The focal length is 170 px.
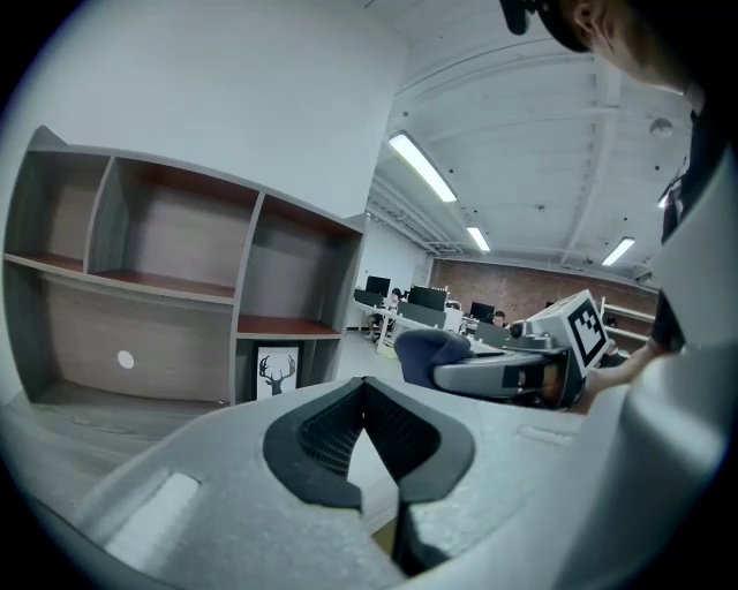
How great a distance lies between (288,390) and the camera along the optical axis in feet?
1.585

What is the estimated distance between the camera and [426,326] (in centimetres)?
239.5

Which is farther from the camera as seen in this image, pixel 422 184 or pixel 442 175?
pixel 422 184

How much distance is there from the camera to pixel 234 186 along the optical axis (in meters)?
0.246

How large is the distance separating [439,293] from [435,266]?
3.484 metres

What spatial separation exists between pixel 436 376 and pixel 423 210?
12.410 feet

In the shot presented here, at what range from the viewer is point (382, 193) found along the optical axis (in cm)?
278.4

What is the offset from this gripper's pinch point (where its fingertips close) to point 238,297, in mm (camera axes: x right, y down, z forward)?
(-245, -43, 168)

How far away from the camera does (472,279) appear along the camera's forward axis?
4.871 metres

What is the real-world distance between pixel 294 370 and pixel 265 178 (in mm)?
566

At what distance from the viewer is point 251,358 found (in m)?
0.425

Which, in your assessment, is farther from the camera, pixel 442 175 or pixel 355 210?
pixel 442 175

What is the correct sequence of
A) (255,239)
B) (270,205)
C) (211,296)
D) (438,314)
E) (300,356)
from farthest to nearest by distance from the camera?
(438,314) → (300,356) → (255,239) → (270,205) → (211,296)

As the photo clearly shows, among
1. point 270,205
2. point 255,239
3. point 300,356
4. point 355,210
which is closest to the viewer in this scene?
point 270,205

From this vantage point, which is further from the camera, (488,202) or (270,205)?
(488,202)

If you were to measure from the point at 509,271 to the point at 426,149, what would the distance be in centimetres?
421.5

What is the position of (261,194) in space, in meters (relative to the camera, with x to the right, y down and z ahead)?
(-0.197, -0.182, 0.269)

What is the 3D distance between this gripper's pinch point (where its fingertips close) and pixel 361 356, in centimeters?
293.0

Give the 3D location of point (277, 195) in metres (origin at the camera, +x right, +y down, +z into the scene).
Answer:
(-0.173, -0.187, 0.288)

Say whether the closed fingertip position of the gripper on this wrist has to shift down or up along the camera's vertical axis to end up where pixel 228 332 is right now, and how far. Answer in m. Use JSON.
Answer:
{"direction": "down", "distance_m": 0.051}

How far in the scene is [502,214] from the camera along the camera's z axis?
259.4 cm

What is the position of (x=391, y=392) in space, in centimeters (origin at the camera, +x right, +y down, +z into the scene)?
(1.3, 5.6, 8.9)

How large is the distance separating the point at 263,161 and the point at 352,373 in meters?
2.364

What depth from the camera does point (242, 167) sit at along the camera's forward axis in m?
0.329

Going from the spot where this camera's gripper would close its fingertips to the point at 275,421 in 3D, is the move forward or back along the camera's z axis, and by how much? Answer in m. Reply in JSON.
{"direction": "back", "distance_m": 0.052}

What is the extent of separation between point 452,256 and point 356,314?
360.4cm

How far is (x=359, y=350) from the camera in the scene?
10.140 ft
